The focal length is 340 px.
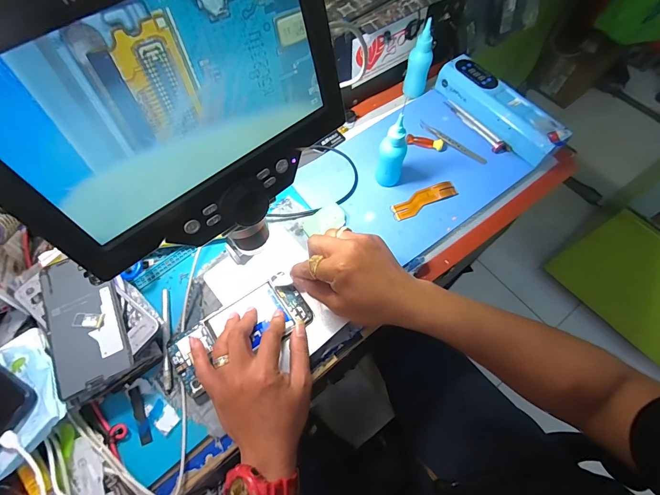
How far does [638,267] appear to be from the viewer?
933 millimetres

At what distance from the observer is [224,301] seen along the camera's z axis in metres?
0.419

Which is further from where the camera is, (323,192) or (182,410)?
(323,192)

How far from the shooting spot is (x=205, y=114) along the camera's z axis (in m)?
0.178

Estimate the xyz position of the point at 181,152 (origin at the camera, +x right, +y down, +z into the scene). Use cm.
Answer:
(-7.9, -5.0, 18.1)

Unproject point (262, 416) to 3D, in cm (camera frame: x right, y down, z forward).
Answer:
(-6.6, 16.5, 33.2)

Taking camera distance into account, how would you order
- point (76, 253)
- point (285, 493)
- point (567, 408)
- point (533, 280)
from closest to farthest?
point (76, 253), point (285, 493), point (567, 408), point (533, 280)

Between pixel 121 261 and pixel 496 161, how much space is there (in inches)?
19.70

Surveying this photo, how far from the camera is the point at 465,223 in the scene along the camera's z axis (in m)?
0.472

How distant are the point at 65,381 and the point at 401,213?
1.414 ft

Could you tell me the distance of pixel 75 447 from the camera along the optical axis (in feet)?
1.160

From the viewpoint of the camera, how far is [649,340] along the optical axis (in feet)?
3.456

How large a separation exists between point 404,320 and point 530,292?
1.117m

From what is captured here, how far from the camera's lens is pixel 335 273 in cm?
33.7

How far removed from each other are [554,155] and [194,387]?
0.584m

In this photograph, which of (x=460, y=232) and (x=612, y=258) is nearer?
(x=460, y=232)

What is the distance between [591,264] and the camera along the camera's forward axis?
41.23 inches

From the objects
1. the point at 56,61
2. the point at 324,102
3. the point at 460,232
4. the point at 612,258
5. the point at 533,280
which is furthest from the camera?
the point at 533,280

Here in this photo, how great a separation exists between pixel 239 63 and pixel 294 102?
0.042m

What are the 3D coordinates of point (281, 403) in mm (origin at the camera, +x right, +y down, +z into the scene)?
(-48, 154, 336)

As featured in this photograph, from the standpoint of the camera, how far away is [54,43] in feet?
0.424

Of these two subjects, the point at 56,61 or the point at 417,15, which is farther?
the point at 417,15

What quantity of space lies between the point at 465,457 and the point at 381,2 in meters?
0.687
